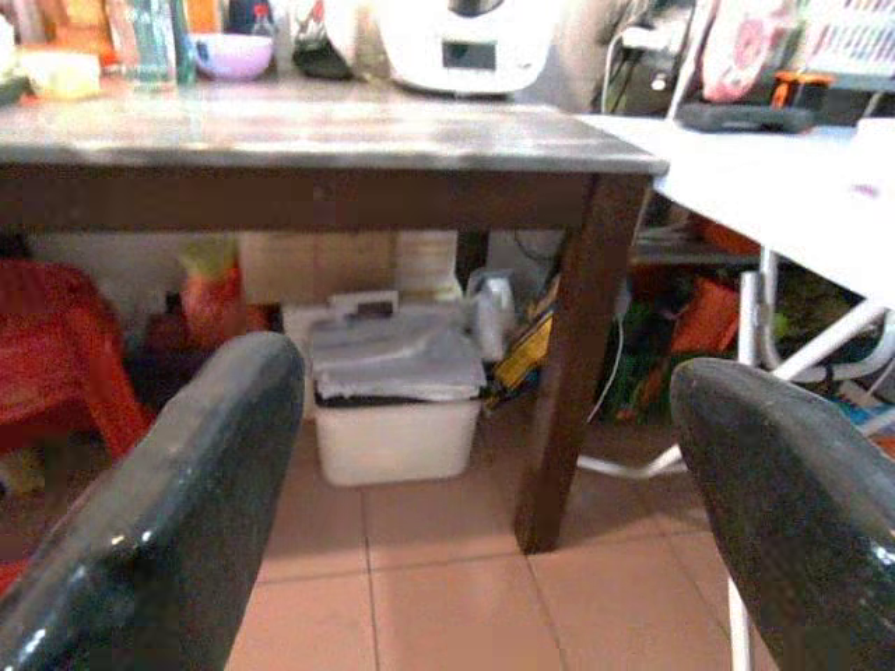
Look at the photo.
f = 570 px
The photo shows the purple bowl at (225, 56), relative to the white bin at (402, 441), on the left.
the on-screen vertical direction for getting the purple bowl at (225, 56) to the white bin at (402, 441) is down
